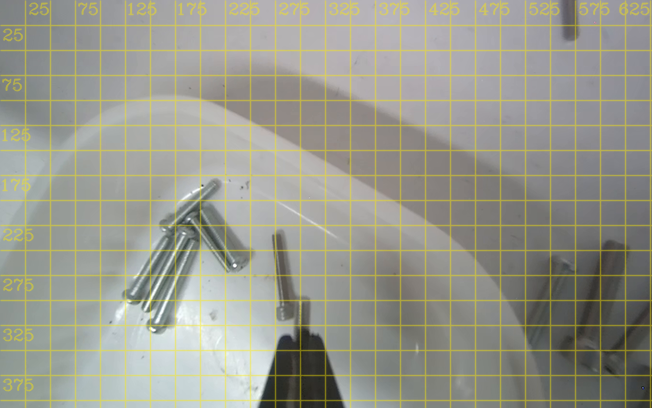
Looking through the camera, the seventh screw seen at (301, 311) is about 146 mm away.
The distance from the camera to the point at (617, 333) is 148 mm.
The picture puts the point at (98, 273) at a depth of 144 mm.
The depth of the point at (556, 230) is 151 mm.
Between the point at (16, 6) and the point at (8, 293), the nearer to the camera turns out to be the point at (8, 293).
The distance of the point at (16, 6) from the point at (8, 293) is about 170 mm.
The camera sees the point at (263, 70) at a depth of 160 mm.
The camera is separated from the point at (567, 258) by 150 mm.
